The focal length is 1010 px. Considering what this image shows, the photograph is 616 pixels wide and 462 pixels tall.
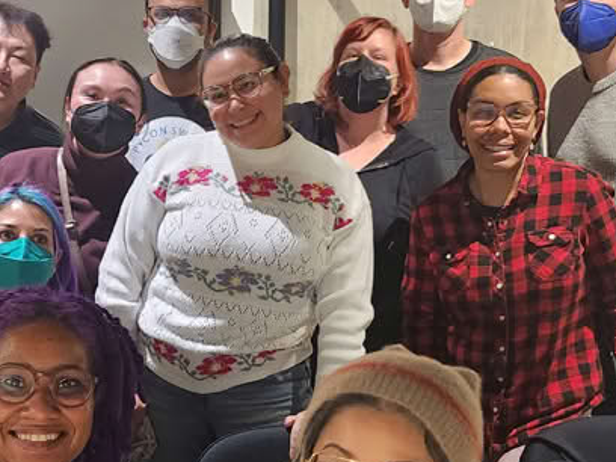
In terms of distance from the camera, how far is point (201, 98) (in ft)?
8.85

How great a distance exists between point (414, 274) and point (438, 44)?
0.61 m

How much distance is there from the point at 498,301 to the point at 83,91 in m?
1.28

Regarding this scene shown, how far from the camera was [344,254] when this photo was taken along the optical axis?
2.67 m

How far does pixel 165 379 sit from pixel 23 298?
115 cm

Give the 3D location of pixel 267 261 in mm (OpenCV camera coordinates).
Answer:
(-104, 80, 2603)

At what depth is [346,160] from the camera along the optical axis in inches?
106

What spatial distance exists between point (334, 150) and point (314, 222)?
213 millimetres

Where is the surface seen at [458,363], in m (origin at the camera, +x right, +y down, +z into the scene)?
(0.40, 0.35, 2.69)

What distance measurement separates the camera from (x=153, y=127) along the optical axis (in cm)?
277

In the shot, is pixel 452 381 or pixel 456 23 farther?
pixel 456 23

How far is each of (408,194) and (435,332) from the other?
0.38 m

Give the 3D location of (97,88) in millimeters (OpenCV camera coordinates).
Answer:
(-592, -402, 2817)

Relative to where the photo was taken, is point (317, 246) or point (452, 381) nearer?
point (452, 381)

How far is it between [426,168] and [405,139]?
3.8 inches

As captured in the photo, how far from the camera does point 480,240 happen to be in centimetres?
267

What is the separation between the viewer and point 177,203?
8.72ft

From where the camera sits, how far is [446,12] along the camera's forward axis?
2.71 meters

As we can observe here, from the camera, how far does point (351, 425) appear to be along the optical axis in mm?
1484

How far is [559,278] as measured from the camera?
2.68 meters

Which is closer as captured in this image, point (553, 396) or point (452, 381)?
point (452, 381)
